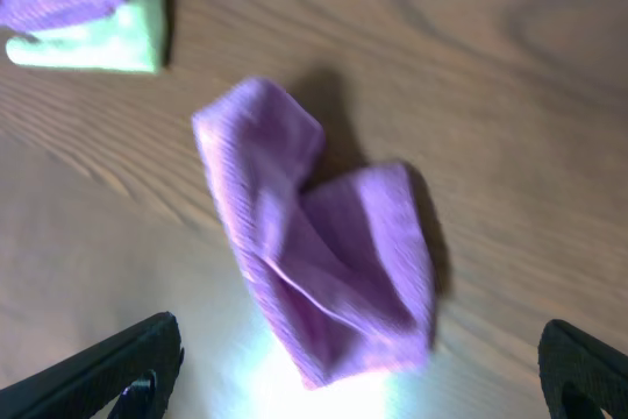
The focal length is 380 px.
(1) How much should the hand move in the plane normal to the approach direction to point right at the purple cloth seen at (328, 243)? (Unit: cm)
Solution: Left 2.4 cm, down 7.8 cm
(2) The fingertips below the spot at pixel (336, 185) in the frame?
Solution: Yes
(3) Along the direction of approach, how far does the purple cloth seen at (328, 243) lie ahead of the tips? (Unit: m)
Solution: 0.188 m
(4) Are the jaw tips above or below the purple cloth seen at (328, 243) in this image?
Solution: Below
